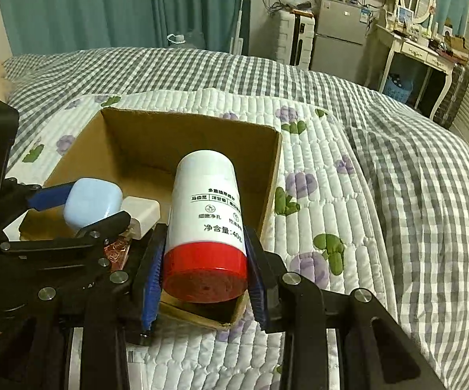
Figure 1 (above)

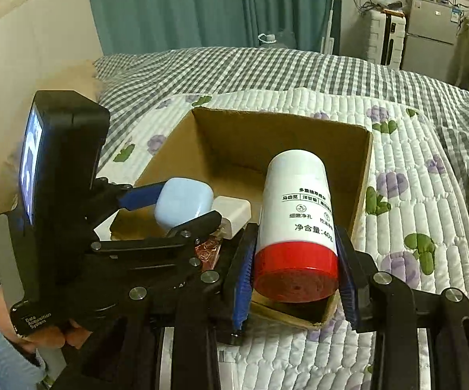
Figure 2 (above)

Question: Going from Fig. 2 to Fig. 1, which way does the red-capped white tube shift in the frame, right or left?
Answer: left

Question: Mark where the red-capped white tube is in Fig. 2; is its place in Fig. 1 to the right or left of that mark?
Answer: left

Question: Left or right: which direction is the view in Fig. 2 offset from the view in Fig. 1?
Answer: left

